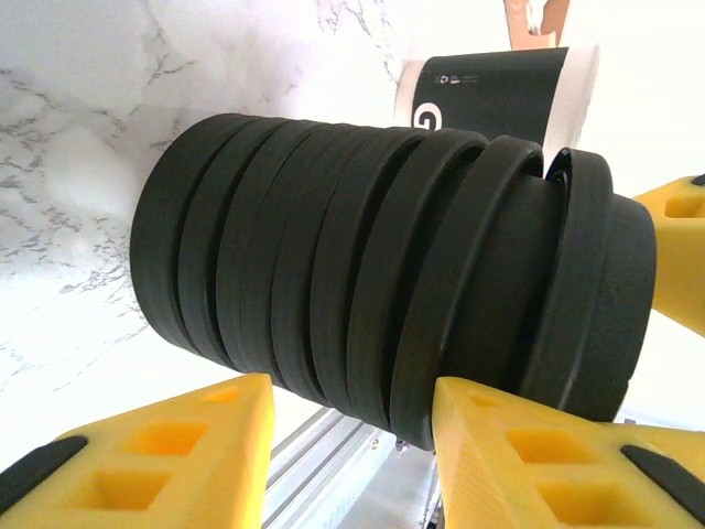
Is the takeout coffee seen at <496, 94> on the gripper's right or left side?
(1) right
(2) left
1
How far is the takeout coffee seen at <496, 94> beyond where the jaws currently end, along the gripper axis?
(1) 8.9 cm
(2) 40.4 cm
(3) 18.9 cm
3
